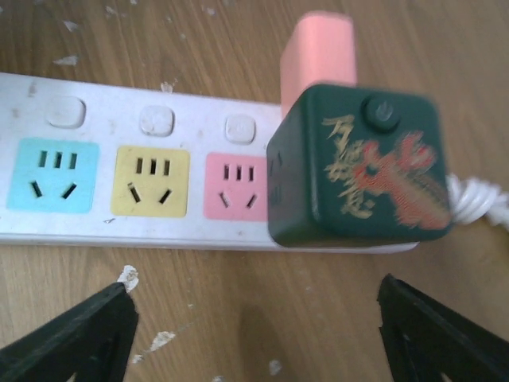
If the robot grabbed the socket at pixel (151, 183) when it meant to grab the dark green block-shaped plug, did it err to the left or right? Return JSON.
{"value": "left"}

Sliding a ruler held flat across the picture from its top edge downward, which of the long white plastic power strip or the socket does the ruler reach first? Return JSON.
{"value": "the long white plastic power strip"}

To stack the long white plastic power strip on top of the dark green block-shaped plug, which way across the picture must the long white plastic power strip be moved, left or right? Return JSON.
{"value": "right"}

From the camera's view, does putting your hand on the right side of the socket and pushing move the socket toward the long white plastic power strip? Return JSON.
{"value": "yes"}

